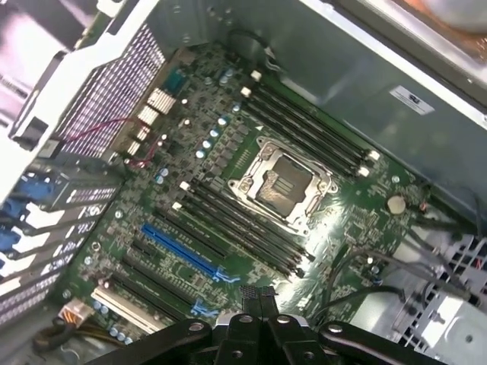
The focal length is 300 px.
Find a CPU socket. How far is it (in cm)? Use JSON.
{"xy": [283, 186], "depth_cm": 32.3}
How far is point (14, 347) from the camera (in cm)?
24.7
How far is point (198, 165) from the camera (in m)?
0.322
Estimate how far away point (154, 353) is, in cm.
8.4
